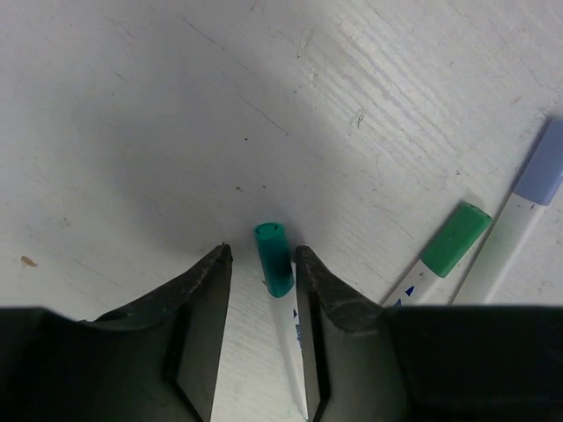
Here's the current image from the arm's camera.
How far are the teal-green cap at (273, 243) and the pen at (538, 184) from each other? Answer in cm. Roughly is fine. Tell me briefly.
Straight line: 10 cm.
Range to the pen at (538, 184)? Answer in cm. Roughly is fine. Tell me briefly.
Approximately 13 cm.
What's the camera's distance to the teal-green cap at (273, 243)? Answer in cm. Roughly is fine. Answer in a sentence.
I'd say 14 cm.
